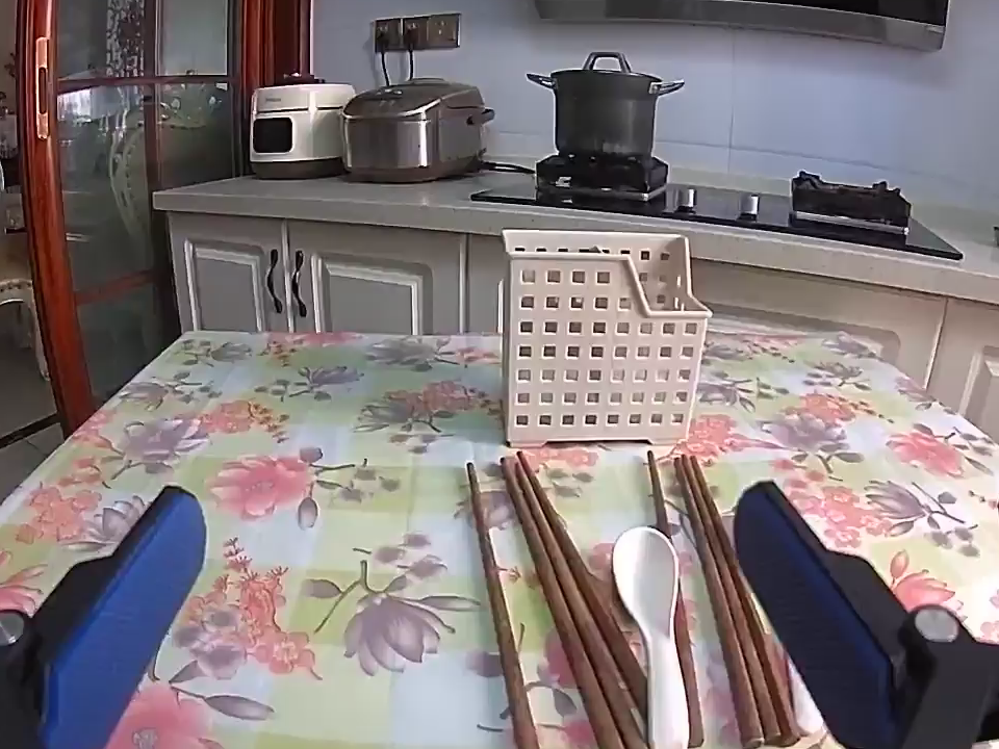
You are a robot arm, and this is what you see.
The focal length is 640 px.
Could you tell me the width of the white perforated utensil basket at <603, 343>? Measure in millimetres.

Around 145 millimetres across.

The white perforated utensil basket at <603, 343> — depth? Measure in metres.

0.441 metres from the camera.

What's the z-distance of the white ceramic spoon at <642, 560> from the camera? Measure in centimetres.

I'd estimate 32.2 centimetres.

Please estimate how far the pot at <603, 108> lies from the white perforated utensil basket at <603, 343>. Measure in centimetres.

I get 74.8 centimetres.

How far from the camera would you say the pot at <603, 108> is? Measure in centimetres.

Looks like 107.0 centimetres.

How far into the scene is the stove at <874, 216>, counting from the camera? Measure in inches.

35.8 inches, roughly.

